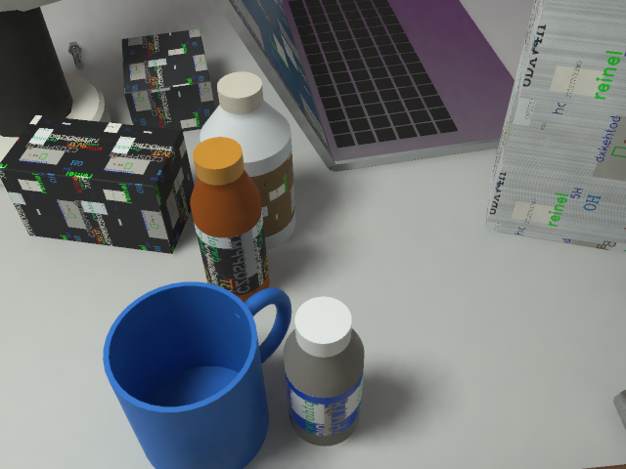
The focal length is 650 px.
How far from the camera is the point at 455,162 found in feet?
1.900

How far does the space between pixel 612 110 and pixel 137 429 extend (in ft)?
1.140

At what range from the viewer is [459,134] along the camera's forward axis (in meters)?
0.586

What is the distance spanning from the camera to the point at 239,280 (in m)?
0.454

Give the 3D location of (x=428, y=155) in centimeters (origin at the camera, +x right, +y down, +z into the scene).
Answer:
(10.3, -7.0, 57.9)

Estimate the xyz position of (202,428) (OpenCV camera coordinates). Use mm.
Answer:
(-57, 101, 340)

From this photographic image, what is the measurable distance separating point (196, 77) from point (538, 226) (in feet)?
1.047

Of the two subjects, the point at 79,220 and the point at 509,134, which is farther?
the point at 79,220

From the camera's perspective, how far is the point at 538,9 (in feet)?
1.330

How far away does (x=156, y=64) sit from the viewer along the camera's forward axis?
0.599m

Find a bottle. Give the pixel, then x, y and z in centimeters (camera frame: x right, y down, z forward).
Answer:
(324,372), at (0.6, 7.4, 34.8)

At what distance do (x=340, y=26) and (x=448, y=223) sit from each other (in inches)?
11.55

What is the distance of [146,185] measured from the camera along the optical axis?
0.460m

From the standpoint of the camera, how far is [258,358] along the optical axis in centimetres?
35.7

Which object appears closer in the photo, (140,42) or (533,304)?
(533,304)

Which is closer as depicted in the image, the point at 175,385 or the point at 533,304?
the point at 175,385

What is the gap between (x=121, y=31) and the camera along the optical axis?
2.419ft

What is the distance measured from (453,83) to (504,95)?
50 mm
